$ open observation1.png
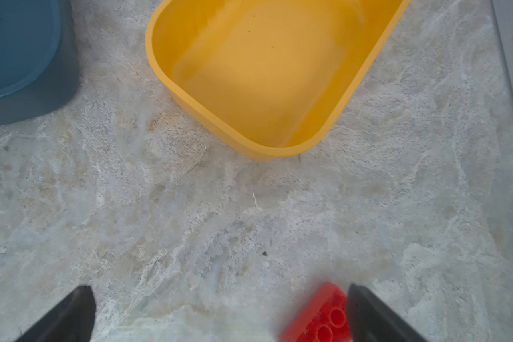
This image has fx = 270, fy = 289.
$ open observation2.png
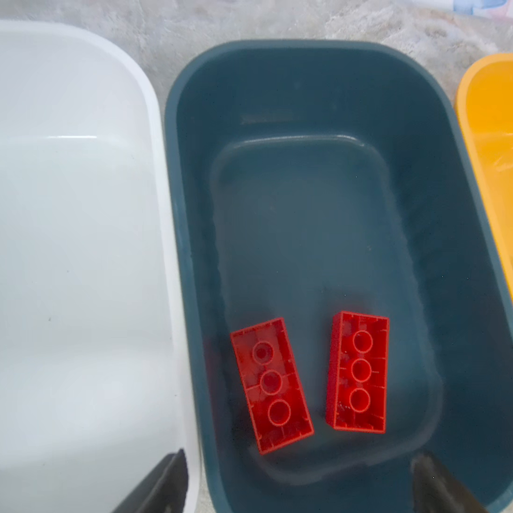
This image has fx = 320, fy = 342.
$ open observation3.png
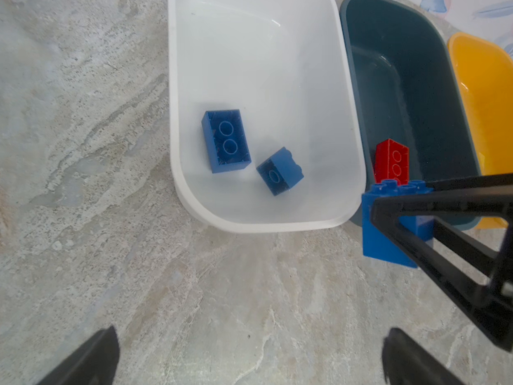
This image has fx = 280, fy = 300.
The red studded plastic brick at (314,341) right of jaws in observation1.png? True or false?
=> true
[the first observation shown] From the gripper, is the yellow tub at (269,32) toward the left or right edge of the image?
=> right
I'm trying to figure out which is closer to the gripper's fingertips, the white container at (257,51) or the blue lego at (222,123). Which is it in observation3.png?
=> blue lego
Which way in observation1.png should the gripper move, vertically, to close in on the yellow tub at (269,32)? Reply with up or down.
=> up
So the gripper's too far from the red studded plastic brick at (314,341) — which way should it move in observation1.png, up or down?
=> down
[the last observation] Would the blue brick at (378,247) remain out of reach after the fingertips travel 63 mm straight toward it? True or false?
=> true
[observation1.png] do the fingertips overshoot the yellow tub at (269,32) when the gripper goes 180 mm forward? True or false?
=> false
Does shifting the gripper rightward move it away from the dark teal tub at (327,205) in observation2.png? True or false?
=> false
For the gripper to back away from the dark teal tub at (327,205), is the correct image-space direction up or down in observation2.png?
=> down
